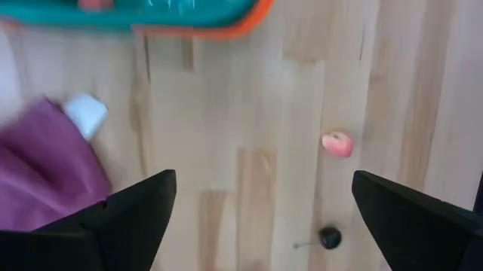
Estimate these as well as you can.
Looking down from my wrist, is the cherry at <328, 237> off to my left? Nope.
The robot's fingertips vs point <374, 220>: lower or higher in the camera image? Higher.
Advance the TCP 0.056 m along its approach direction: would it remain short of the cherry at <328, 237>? Yep.
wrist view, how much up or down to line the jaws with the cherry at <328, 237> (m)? down 0.145
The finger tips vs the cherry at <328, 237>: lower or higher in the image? Higher.
